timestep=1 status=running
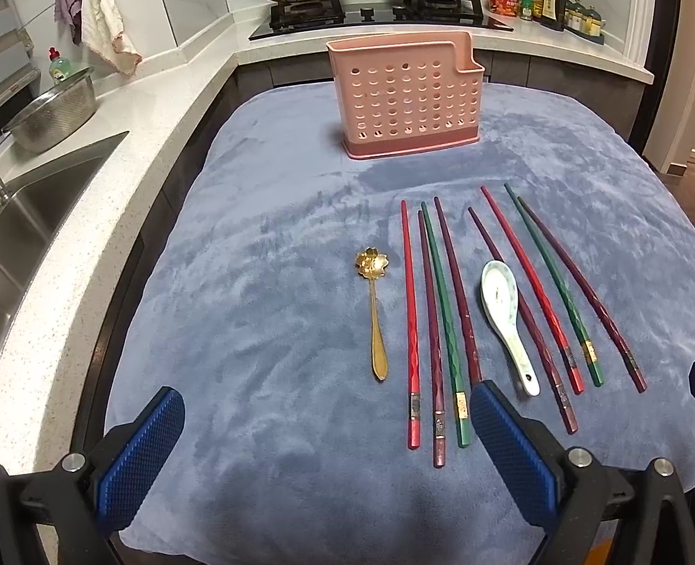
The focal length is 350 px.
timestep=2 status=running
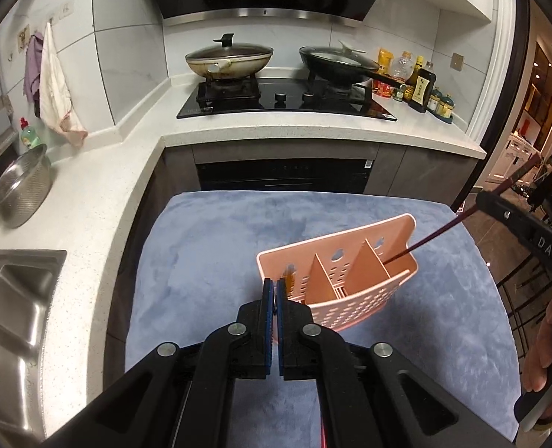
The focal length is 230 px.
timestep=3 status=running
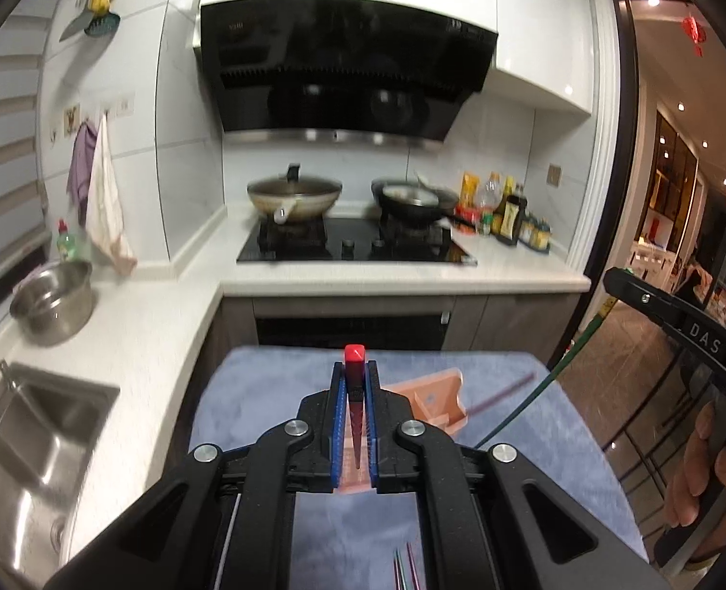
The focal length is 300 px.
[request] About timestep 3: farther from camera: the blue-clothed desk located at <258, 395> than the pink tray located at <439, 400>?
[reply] yes
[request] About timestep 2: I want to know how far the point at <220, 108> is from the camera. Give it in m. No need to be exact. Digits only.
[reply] 0.65
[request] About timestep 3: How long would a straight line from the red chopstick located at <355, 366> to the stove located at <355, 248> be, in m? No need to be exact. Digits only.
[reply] 0.87
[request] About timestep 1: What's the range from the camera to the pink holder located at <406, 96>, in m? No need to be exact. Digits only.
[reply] 0.36
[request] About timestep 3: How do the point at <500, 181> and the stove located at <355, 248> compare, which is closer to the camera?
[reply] stove located at <355, 248>
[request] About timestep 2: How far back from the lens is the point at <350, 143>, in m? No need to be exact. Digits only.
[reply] 0.66
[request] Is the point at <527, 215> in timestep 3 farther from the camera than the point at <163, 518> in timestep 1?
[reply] yes
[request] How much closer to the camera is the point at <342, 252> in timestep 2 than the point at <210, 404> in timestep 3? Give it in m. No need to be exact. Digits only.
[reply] 0.21
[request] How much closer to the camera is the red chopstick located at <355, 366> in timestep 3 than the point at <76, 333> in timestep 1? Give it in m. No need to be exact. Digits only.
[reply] 0.14
